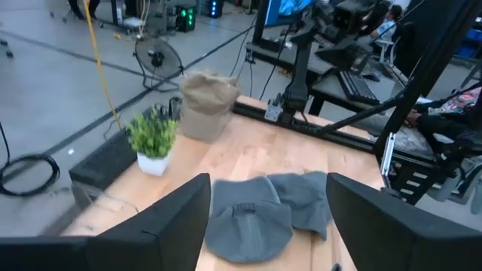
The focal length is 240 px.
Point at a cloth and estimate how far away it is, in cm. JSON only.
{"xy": [209, 90], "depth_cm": 77.4}
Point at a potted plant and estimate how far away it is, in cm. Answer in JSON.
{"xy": [151, 129], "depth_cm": 56.2}
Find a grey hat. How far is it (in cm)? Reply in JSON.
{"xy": [248, 235], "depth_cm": 50.7}
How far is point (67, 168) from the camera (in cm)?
170.4
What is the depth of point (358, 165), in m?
0.84
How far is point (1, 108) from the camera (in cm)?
211.7
